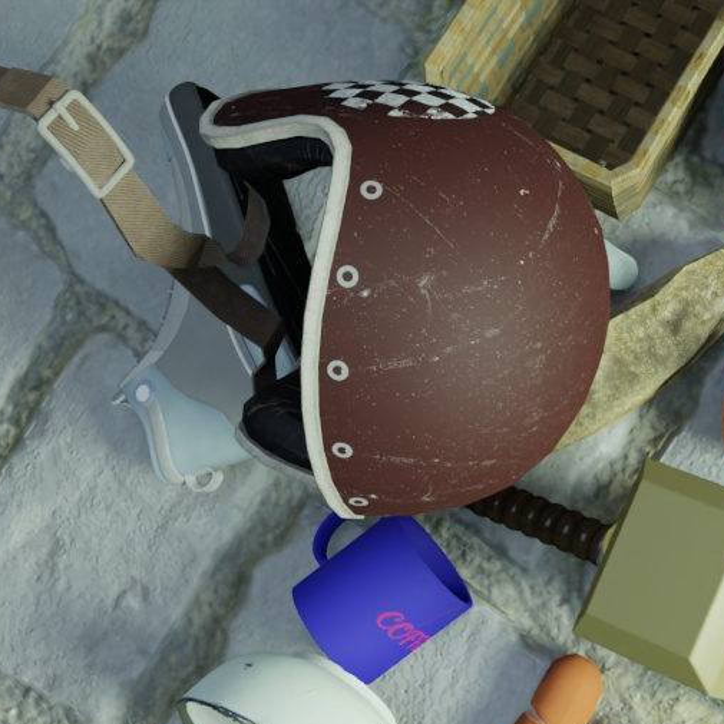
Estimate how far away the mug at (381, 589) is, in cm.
84.4
